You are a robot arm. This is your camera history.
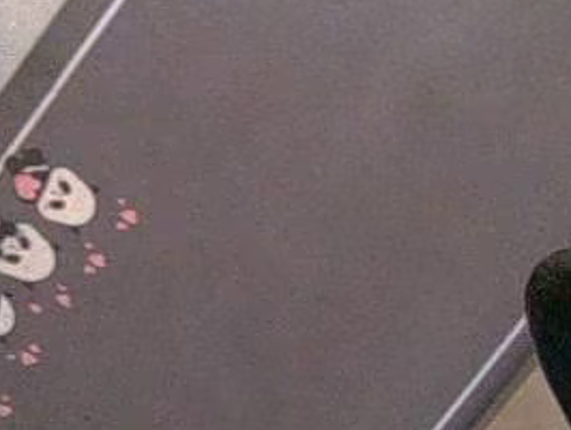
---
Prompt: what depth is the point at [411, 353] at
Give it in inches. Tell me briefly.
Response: Looks like 27.2 in.

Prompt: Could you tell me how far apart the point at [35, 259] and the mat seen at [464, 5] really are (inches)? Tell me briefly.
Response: Estimated: 13.6 in.

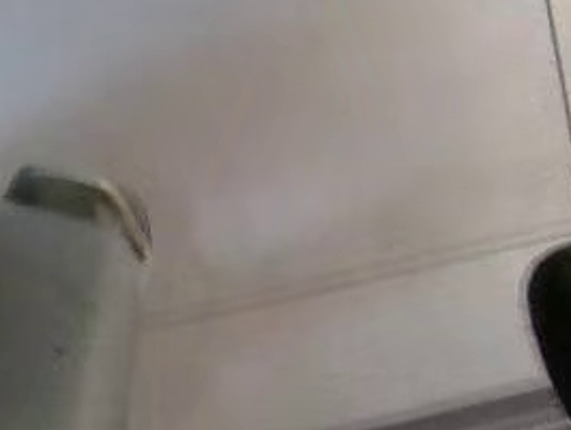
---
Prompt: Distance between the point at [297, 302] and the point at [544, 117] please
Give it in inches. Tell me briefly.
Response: Around 8.8 in, point to point.

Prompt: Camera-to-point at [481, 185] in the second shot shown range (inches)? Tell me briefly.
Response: Depth: 25.6 in.

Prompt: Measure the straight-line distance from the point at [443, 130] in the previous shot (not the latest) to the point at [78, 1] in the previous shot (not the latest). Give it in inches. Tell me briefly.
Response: Roughly 10.7 in in a straight line.

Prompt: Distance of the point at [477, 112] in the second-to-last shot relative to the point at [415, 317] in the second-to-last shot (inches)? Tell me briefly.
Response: Roughly 6.3 in.

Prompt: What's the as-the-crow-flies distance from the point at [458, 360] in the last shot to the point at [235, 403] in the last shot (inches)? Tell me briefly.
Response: Just about 6.6 in.

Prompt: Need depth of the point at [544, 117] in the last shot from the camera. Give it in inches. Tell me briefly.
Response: Roughly 25.7 in from the viewpoint.

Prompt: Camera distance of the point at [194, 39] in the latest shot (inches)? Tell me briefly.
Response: I'd say 23.6 in.

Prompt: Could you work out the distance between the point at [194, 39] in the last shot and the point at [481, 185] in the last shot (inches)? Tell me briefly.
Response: My estimate is 9.2 in.

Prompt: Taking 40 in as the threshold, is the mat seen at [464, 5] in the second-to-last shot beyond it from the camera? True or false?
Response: false

